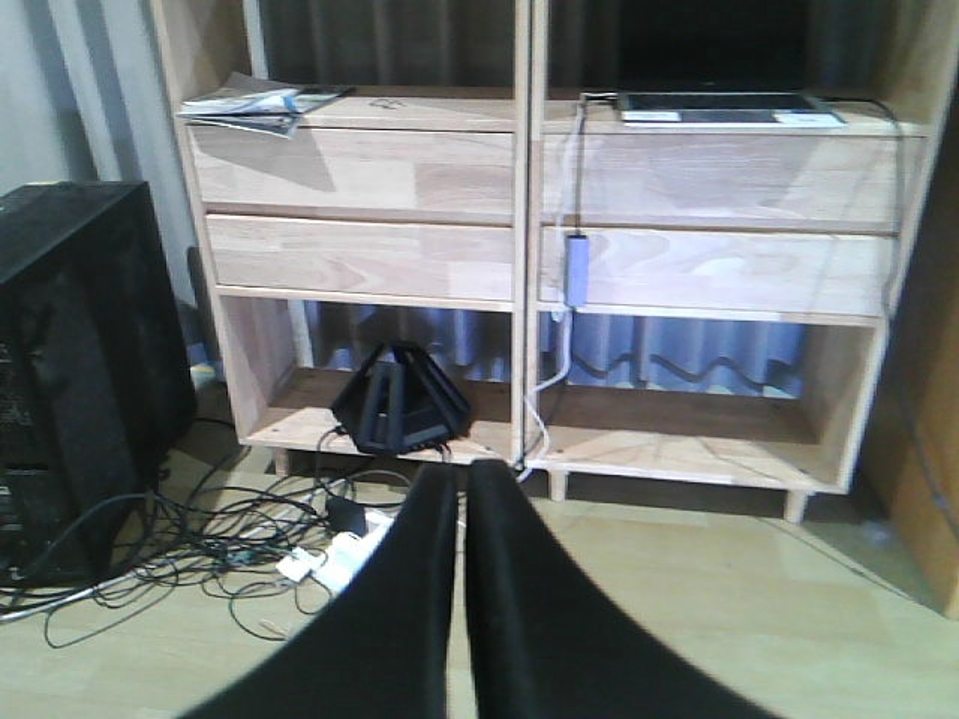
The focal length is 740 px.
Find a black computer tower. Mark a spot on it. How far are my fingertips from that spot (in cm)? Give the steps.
Where the fingertips would meet: at (465, 514), depth ≈ 12.0 cm
Black computer tower: at (98, 400), depth ≈ 136.4 cm
Forward = object depth - fingertip depth = 136.4 - 12.0 = 124.4 cm
Right of the fingertips ≈ -66.9 cm
Down from the fingertips ≈ 9.9 cm
Total distance = √(forward² + right² + down²) = √(124.4² + (-66.9)² + 9.9²) = 141.6 cm
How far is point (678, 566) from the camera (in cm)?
136.8
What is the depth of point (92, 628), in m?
1.272
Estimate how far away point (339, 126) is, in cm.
120.5
